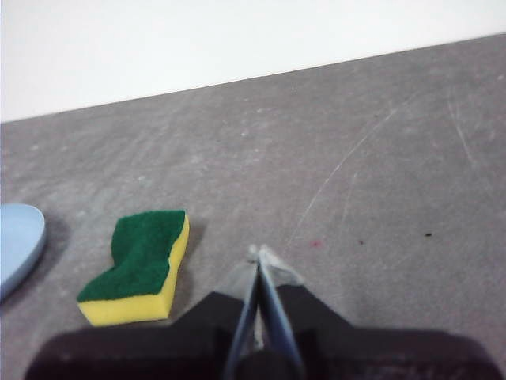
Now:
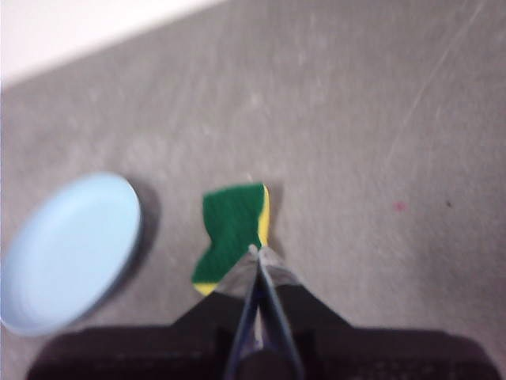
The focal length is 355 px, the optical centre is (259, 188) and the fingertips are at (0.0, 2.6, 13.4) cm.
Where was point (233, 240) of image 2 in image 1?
[139, 258]
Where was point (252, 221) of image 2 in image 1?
[165, 243]
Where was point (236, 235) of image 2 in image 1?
[144, 254]
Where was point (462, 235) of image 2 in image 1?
[372, 267]
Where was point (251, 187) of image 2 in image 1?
[172, 212]
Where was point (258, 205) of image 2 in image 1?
[175, 227]
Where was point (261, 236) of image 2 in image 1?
[172, 260]
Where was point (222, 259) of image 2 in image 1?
[121, 277]
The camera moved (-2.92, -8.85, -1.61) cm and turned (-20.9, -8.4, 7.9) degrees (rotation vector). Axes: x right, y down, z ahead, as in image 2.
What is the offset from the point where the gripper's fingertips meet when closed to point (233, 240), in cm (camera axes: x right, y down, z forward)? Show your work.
Match in image 1: (139, 258)
Lens distortion: small
Corrected for the turn = (139, 258) rotated by (20.9, 8.4, -7.9) degrees = (197, 139)
Disparity in y = 139 − 240 = -101 px
Pixels from centre = 139 − 188 = -49 px
Depth = (focal length × move down − pixels from centre × move ahead) / disparity = (355 × (-8.85) − (-49) × (-1.61)) / (-101) = (-3141.75 − 78.89) / (-101) = -3220.64 / (-101) = 31.9 cm
Right of the camera = (x − centre x) × depth / focal length = (233 − 259) × 31.9 / 355 = -2.3 cm
Down from the camera = (y − centre y) × depth / focal length = (240 − 188) × 31.9 / 355 = 4.7 cm
Offset = (right, down, depth) − fingertips = (-2.3, 4.7, 31.9) − (0.0, 2.6, 13.4) = (-2.3, 2.1, 18.5) cm
Between the fingers? no
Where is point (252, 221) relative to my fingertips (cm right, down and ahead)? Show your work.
Match in image 1: (165, 243)
Lens distortion: small
Corrected for the turn = (165, 243) rotated by (20.9, 8.4, -7.9) degrees = (218, 121)
Disparity in y = 121 − 221 = -100 px
Pixels from centre = 121 − 188 = -67 px
Depth = (focal length × move down − pixels from centre × move ahead) / disparity = (355 × (-8.85) − (-67) × (-1.61)) / (-100) = (-3141.75 − 107.87) / (-100) = -3249.62 / (-100) = 32.5 cm
Right of the camera = (x − centre x) × depth / focal length = (252 − 259) × 32.5 / 355 = -0.6 cm
Down from the camera = (y − centre y) × depth / focal length = (221 − 188) × 32.5 / 355 = 3.0 cm
Offset = (right, down, depth) − fingertips = (-0.6, 3.0, 32.5) − (0.0, 2.6, 13.4) = (-0.6, 0.4, 19.1) cm
Between the fingers? no
